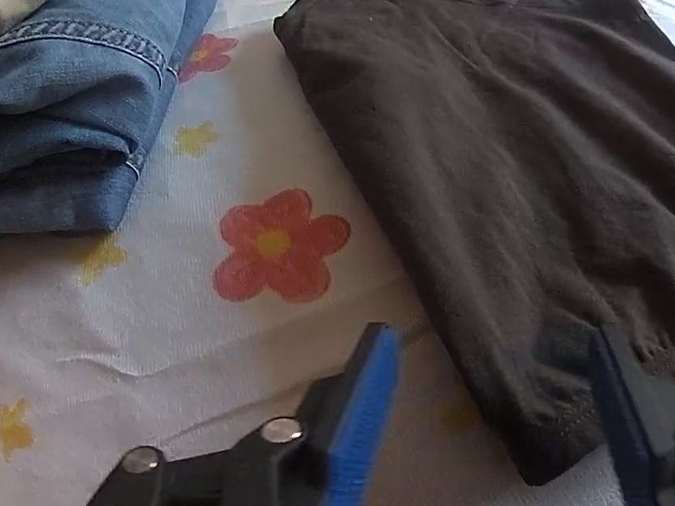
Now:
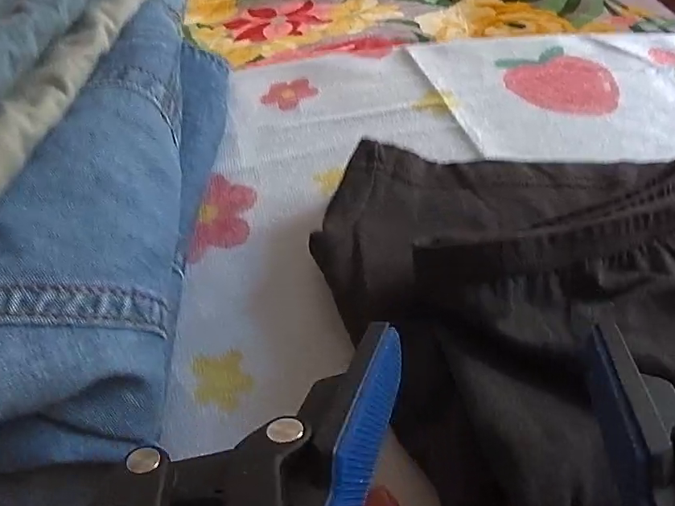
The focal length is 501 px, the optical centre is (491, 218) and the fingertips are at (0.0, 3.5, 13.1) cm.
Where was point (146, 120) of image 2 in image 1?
out of view
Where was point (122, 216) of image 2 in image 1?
[146, 2]
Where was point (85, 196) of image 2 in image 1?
out of view
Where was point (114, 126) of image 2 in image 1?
out of view
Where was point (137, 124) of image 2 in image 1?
out of view
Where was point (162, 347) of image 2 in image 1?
[158, 81]
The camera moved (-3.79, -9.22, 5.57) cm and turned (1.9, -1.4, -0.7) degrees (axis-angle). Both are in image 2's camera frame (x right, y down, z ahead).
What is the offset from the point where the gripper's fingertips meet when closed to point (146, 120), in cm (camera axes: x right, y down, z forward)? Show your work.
In image 1: out of view, so can't triangulate
Estimated depth ≈ 13.9 cm
Right of the camera ≈ -11.8 cm
Down from the camera ≈ -3.4 cm
From the fingertips = (right, down, depth) − fingertips = (-11.8, -3.4, 13.9) − (0.0, 3.5, 13.1) = (-11.8, -6.9, 0.8) cm
Between the fingers? no
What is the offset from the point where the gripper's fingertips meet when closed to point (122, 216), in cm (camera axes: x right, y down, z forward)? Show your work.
In image 1: (146, 2)
Lens distortion: too large to triangulate
Estimated depth ≈ 12.0 cm
Right of the camera ≈ -11.0 cm
Down from the camera ≈ -0.1 cm
From the fingertips = (right, down, depth) − fingertips = (-11.0, -0.1, 12.0) − (0.0, 3.5, 13.1) = (-11.0, -3.6, -1.1) cm
Between the fingers? no
